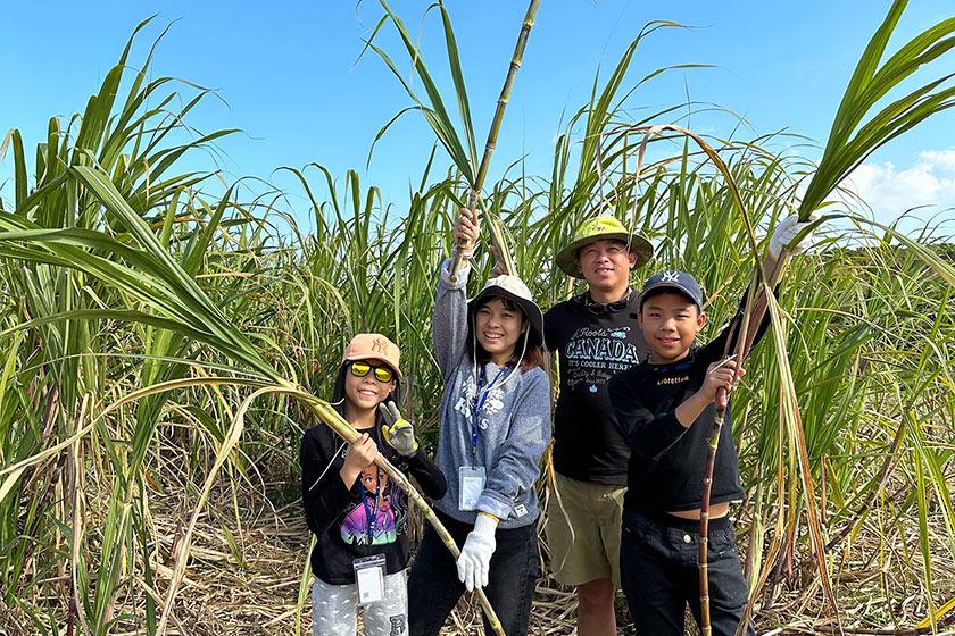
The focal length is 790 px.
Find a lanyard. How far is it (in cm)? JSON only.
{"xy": [365, 501], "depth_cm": 245.3}
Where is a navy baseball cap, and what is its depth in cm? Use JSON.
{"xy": [673, 284], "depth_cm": 227.1}
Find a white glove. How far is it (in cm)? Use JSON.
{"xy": [478, 552], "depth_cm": 231.0}
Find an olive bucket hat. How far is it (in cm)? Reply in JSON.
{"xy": [597, 234], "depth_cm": 271.8}
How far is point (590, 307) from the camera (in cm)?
285.8
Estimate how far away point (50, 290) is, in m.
2.10
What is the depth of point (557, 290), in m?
3.28
